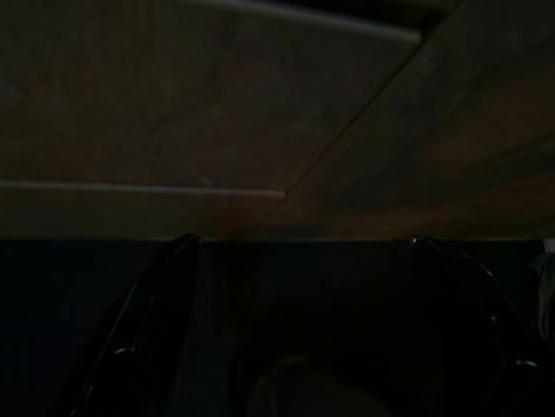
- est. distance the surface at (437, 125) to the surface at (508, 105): 5.2 centimeters
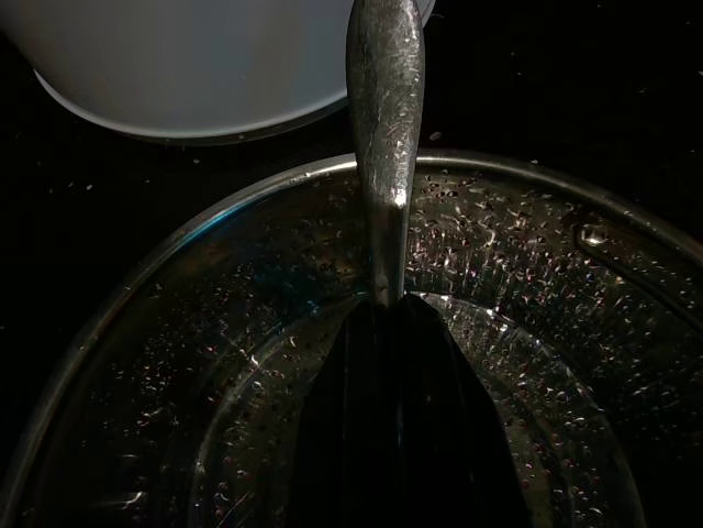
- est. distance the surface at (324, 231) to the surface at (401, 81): 5.9 centimeters
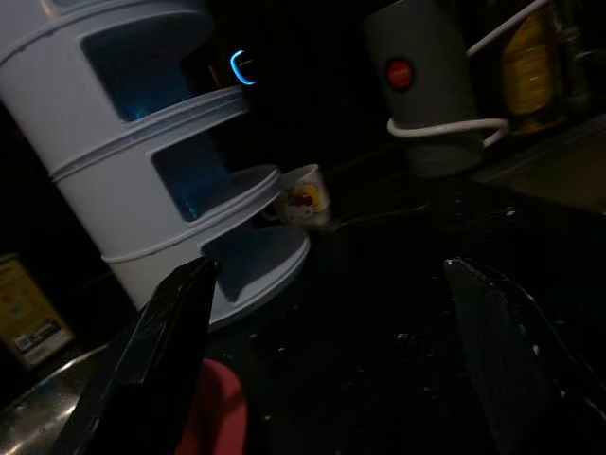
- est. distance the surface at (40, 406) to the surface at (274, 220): 38.3 centimeters
